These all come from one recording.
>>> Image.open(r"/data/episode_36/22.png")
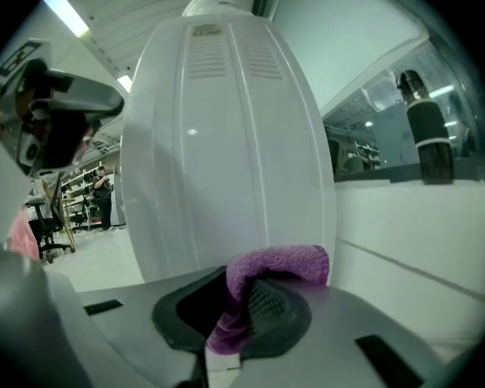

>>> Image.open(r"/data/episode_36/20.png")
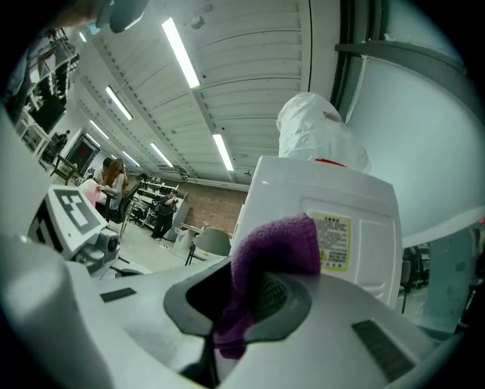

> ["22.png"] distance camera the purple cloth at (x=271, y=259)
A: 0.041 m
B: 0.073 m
B
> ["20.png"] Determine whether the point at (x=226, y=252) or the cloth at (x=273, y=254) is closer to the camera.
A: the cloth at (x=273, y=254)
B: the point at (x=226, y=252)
A
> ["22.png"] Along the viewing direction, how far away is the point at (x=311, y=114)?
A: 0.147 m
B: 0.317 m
A
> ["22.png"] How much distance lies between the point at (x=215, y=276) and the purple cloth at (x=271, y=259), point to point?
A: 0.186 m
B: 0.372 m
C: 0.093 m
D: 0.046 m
D
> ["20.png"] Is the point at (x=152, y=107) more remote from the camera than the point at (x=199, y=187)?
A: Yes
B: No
B
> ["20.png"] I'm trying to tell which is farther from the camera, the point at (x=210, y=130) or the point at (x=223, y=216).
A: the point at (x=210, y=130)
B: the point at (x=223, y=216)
B
